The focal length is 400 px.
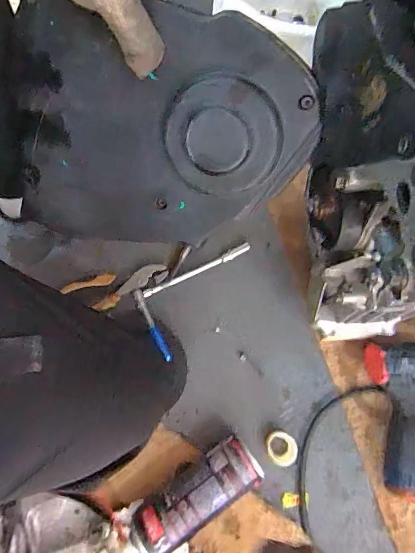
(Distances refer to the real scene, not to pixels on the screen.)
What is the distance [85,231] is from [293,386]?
0.418 meters

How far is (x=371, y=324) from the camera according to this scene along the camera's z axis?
617 millimetres

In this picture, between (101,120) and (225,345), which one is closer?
(101,120)

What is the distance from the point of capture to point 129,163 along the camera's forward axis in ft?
1.111

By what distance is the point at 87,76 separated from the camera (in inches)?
12.05

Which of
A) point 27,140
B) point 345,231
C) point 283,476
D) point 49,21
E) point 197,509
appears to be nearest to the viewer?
point 49,21

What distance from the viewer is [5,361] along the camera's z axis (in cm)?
35.2

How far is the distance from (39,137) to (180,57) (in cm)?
15.8

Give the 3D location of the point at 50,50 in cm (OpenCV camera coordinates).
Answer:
(-13.4, -19.5, 29.9)

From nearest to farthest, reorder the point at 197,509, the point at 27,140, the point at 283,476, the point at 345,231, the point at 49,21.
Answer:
the point at 49,21, the point at 27,140, the point at 345,231, the point at 197,509, the point at 283,476

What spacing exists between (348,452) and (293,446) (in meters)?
0.079

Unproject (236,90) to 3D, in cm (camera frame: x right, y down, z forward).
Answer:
(2.1, -14.3, 28.5)

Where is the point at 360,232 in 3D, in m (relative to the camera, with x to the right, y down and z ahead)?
(0.162, -0.054, 0.450)

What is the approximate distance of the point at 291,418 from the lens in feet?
2.132

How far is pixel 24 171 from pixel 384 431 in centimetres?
61.6

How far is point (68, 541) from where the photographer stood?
585 mm

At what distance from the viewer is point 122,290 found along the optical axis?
25.54 inches

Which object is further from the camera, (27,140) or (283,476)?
(283,476)

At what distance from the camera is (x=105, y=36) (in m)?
0.281

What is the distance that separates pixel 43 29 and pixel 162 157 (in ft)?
0.484

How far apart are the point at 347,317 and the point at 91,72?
45.5 centimetres

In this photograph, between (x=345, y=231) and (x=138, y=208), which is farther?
(x=345, y=231)

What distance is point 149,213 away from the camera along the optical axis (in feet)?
1.178
